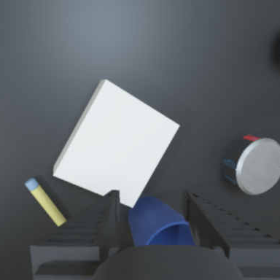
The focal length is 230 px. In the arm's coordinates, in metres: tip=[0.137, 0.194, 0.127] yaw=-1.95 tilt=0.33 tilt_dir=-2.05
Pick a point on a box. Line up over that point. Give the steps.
Box: pixel (115, 144)
Where the gripper would land: (116, 158)
Offset right in the image ≈ -0.001 m
Offset up in the image ≈ 0.015 m
Image right, in the arm's axes = (cos(yaw), sin(yaw)) = (cos(-1.95), sin(-1.95)) = (-0.370, -0.929)
Image up, in the arm's axes = (-sin(yaw), cos(yaw)) = (0.929, -0.370)
Move = offset right * image right + offset up * image up = -0.001 * (-0.370, -0.929) + 0.015 * (0.929, -0.370) = (0.014, -0.005) m
Target = tip + move = (0.137, 0.194) + (0.014, -0.005) = (0.151, 0.189) m
Length of the move = sqrt(0.014^2 + (-0.005)^2) = 0.015 m
Lined up before moving (within 0.02 m)? 0.015 < 0.02, so yes
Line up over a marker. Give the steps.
Marker: pixel (45, 201)
Where the gripper would land: (116, 158)
Offset right in the image ≈ -0.079 m
Offset up in the image ≈ -0.052 m
Image right, in the arm's axes = (cos(yaw), sin(yaw)) = (cos(-1.95), sin(-1.95)) = (-0.370, -0.929)
Image up, in the arm's axes = (-sin(yaw), cos(yaw)) = (0.929, -0.370)
Move = offset right * image right + offset up * image up = -0.079 * (-0.370, -0.929) + (-0.052) * (0.929, -0.370) = (-0.019, 0.093) m
Target = tip + move = (0.137, 0.194) + (-0.019, 0.093) = (0.118, 0.287) m
Length of the move = sqrt((-0.019)^2 + 0.093^2) = 0.095 m
Lined up before moving (within 0.02 m)? 0.095 >= 0.02, so no
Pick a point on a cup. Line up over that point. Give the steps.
Cup: pixel (155, 220)
Where the gripper would land: (116, 158)
Offset right in the image ≈ 0.035 m
Offset up in the image ≈ -0.064 m
Image right, in the arm's axes = (cos(yaw), sin(yaw)) = (cos(-1.95), sin(-1.95)) = (-0.370, -0.929)
Image up, in the arm's axes = (-sin(yaw), cos(yaw)) = (0.929, -0.370)
Move = offset right * image right + offset up * image up = 0.035 * (-0.370, -0.929) + (-0.064) * (0.929, -0.370) = (-0.072, -0.009) m
Target = tip + move = (0.137, 0.194) + (-0.072, -0.009) = (0.065, 0.185) m
Length of the move = sqrt((-0.072)^2 + (-0.009)^2) = 0.073 m
Lined up before moving (within 0.02 m)? 0.073 >= 0.02, so no
